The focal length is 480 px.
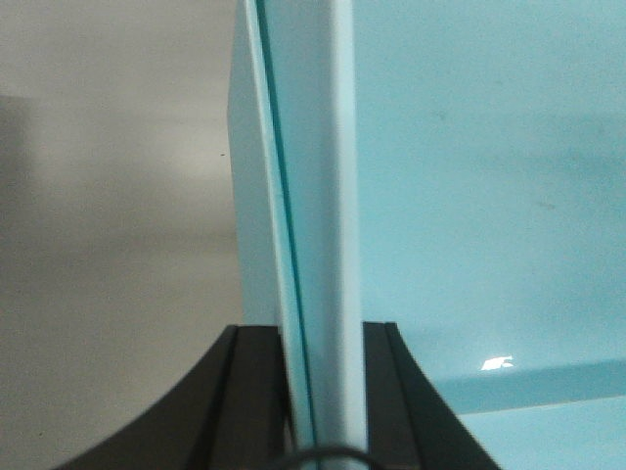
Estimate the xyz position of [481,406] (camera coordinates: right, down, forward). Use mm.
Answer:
(75, 81, 201)

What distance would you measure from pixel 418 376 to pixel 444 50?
0.151 metres

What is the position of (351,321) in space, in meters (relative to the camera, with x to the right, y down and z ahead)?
(0.008, 0.017, 0.075)

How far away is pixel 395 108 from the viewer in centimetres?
19.0

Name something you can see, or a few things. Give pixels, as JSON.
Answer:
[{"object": "pale blue bin", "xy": [489, 196]}]

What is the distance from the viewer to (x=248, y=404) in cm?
7.8

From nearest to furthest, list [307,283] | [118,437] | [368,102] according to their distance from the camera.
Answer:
[118,437], [307,283], [368,102]

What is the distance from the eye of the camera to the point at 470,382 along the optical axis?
0.656 feet

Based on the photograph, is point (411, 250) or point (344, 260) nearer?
point (344, 260)

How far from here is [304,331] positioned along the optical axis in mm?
96

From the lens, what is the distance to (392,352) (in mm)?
88

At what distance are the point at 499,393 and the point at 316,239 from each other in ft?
0.518

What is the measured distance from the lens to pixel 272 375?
86 millimetres

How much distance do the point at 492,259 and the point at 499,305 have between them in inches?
0.75

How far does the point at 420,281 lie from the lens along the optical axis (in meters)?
0.188

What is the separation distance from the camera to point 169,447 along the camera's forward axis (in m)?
0.065

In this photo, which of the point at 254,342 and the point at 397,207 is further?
the point at 397,207
